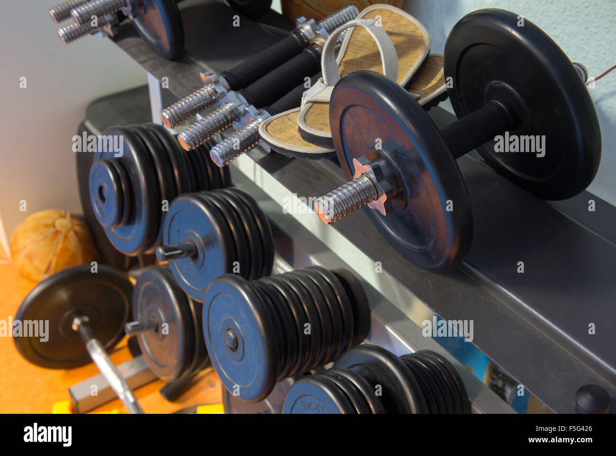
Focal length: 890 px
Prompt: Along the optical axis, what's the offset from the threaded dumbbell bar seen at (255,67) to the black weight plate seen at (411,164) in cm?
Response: -31.0 centimeters

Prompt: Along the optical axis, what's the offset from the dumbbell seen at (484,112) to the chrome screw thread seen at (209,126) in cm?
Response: 16.2 centimeters

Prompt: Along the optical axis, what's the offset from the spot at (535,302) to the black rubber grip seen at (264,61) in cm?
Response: 29.2 centimeters

